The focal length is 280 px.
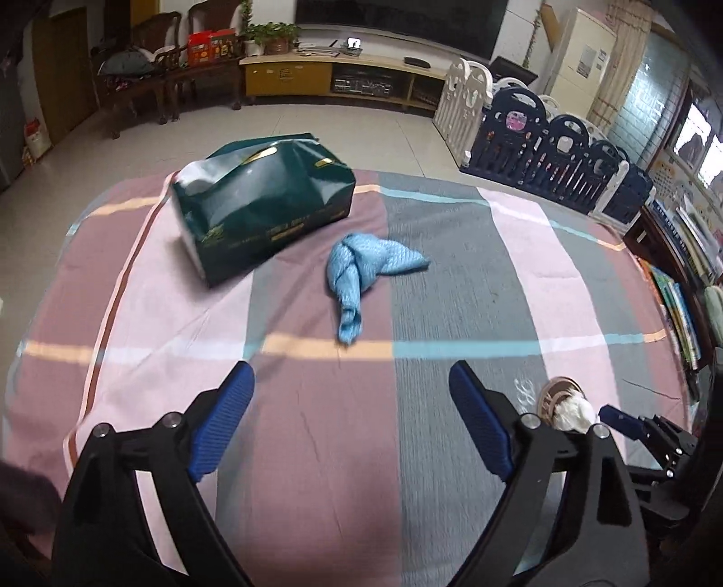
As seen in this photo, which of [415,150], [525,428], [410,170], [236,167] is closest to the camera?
[525,428]

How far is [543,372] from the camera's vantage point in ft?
0.677

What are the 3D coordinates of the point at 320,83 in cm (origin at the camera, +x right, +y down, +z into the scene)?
(-20.9, -144.7, 154.2)

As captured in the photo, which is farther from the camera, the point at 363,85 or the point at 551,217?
the point at 363,85

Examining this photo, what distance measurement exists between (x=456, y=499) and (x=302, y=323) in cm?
17.6

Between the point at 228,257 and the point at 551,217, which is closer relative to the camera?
the point at 228,257

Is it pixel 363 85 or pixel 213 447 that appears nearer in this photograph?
pixel 213 447

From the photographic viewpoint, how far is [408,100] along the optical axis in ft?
5.596

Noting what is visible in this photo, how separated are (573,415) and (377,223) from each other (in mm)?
266

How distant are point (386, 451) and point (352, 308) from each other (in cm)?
10.6

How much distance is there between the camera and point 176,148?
1282mm

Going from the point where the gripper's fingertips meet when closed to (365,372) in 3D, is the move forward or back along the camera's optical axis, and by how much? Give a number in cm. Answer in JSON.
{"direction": "forward", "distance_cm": 6.4}

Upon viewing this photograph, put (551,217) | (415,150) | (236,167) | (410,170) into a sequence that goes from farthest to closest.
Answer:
(415,150) → (410,170) → (551,217) → (236,167)

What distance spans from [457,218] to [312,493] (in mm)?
313

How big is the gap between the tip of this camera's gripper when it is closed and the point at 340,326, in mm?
75

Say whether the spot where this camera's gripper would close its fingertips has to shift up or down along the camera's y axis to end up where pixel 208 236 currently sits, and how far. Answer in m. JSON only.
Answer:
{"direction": "up", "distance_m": 0.073}

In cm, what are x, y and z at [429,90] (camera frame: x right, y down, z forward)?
(59.7, -150.9, 164.0)

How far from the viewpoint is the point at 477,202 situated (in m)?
0.336

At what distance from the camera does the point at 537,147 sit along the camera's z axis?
111.6cm

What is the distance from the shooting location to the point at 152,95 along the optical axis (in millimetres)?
1500

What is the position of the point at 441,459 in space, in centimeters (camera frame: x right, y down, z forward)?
(6.4, 11.9, 16.1)

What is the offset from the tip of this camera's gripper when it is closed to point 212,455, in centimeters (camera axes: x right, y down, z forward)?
(-4.2, 1.6, -6.4)

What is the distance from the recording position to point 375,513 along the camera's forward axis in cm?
13.7

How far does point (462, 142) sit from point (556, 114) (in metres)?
0.640

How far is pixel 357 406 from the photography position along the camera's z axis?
0.180 meters

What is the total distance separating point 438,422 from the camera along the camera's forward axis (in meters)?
0.177

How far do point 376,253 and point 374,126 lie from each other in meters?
1.690
